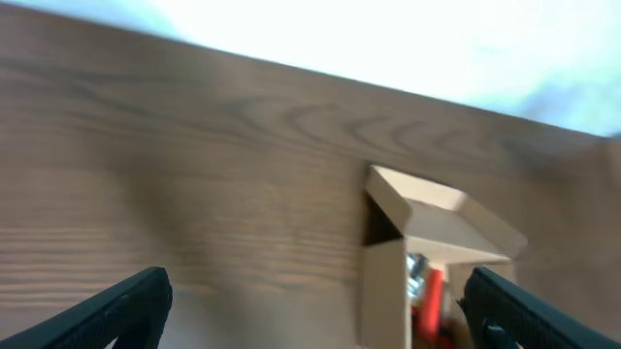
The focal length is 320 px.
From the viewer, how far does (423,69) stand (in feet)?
1.863

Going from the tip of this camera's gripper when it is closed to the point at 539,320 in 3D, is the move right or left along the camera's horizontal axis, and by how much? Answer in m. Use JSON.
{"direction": "right", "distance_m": 0.049}

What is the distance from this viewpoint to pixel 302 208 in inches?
18.02

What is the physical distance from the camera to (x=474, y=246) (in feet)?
1.494

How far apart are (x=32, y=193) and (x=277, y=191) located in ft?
0.901

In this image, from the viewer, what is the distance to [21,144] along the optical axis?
1.123ft

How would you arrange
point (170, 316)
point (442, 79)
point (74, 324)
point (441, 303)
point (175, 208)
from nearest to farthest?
point (74, 324) < point (170, 316) < point (175, 208) < point (441, 303) < point (442, 79)

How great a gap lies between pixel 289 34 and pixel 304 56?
2.25 inches

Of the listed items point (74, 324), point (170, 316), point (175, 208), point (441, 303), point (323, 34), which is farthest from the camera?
point (441, 303)

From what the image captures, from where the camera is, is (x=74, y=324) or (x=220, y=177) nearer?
(x=74, y=324)

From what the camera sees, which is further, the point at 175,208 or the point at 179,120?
the point at 179,120

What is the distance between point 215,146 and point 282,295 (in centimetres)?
21.8

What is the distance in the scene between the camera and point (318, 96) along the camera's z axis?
535 millimetres

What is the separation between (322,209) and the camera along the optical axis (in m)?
0.471

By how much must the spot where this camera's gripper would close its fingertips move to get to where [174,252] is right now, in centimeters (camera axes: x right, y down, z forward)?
(-16.3, 5.9, 27.6)

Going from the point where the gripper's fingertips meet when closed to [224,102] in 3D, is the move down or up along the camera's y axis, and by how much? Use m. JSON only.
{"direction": "up", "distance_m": 0.139}

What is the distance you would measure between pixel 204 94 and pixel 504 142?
0.654 metres

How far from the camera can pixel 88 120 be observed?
0.377 meters

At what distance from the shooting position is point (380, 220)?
50.9cm

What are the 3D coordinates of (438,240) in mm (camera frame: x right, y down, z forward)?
(169, 90, 424)

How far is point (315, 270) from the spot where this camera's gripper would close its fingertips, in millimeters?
356

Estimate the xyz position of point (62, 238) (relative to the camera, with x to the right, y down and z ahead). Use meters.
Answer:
(-0.266, 0.069, 0.331)

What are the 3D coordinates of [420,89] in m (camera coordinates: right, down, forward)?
(0.217, -0.171, 0.633)

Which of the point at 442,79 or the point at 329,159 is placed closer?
the point at 329,159

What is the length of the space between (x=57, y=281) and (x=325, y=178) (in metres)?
0.345

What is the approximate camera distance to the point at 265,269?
1.342ft

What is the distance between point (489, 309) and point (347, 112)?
0.490 meters
